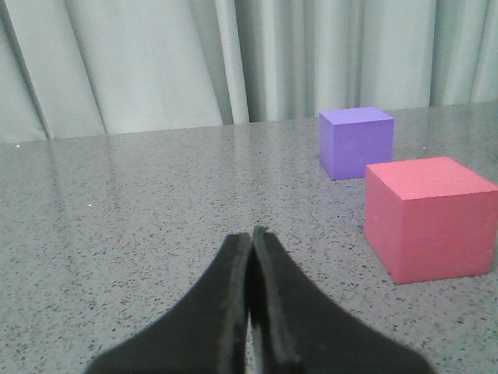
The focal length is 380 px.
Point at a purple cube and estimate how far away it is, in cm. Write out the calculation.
Pixel: (356, 134)
Opposite edges: (319, 143), (392, 142)
Span in pixels = √((392 − 319)² + (143 − 142)²) = 73 px
Actual span ≈ 7.8 cm
Distance from the camera = focal length × actual span / span in pixels = 380 × 7.8 / 73 = 40.6 cm
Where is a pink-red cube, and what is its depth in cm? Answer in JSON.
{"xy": [431, 210], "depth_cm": 22.2}
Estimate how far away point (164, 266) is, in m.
0.28
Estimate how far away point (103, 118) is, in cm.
63.7
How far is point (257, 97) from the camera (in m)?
0.65
